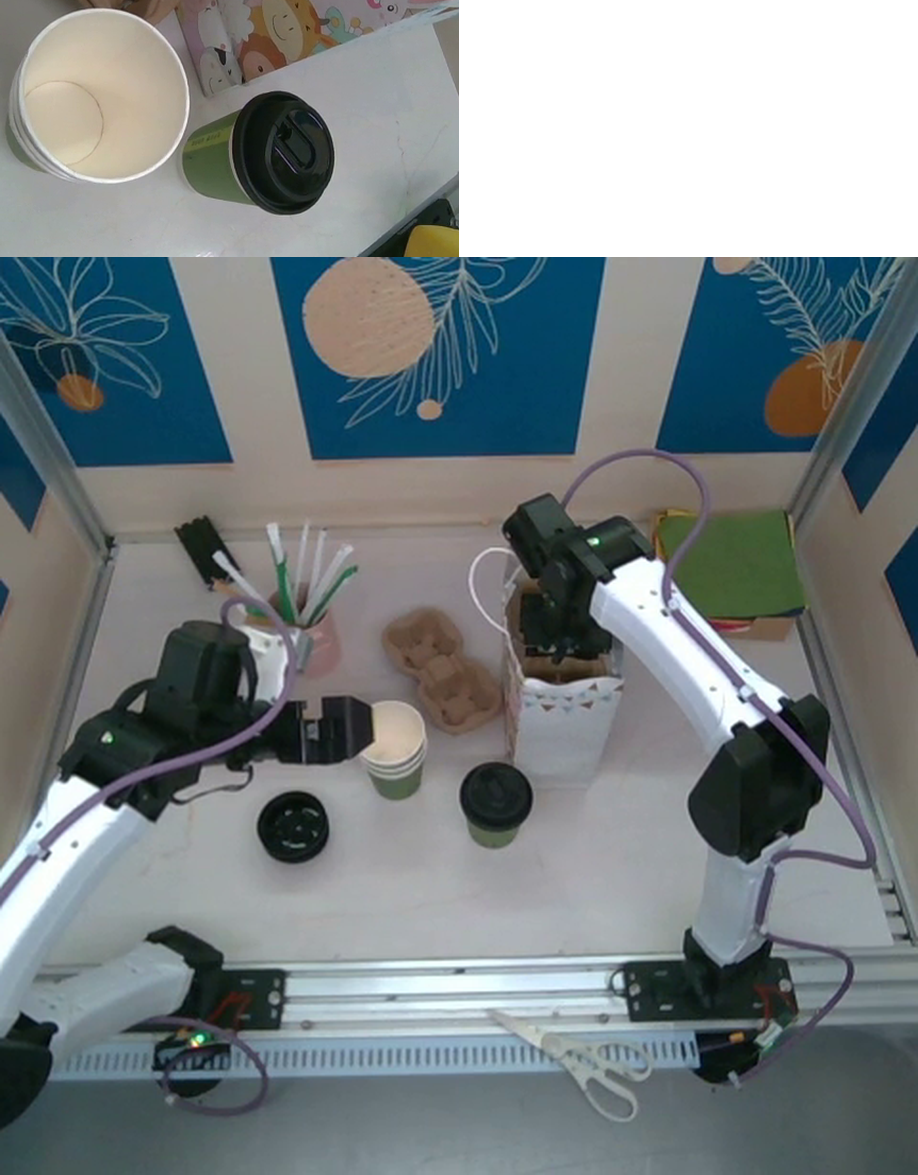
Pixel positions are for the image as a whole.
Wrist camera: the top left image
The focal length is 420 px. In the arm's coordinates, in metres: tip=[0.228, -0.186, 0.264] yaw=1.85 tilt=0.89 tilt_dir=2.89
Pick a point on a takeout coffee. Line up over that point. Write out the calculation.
Takeout coffee: at (262, 151)
Going straight down, the gripper lands at: (13, 227)
Offset right in the image ≈ 0.130 m
Offset up in the image ≈ 0.047 m
Image right, in the arm's axes = (cos(yaw), sin(yaw)) = (cos(1.85), sin(1.85)) = (-0.276, 0.961)
Image up, in the arm's axes = (-sin(yaw), cos(yaw)) = (-0.961, -0.276)
Move = offset right × image right + offset up × image up = 0.130 × (-0.276, 0.961) + 0.047 × (-0.961, -0.276) = (-0.081, 0.112) m
New position = tip + move = (0.228, -0.186) + (-0.081, 0.112) = (0.147, -0.074) m
Length of the move = √((-0.081)² + 0.112²) = 0.138 m
Lined up before the move (within 0.02 m)? 0.138 ≥ 0.02, so no
